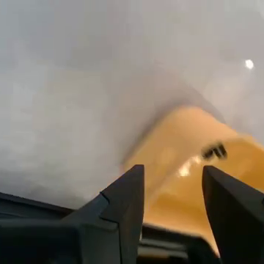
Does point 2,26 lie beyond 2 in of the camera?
yes

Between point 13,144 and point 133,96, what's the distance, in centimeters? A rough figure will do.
9

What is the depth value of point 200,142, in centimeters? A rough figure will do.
14

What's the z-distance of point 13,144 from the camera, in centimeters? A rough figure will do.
17

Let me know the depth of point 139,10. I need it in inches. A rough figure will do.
6

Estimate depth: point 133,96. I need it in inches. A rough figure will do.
7

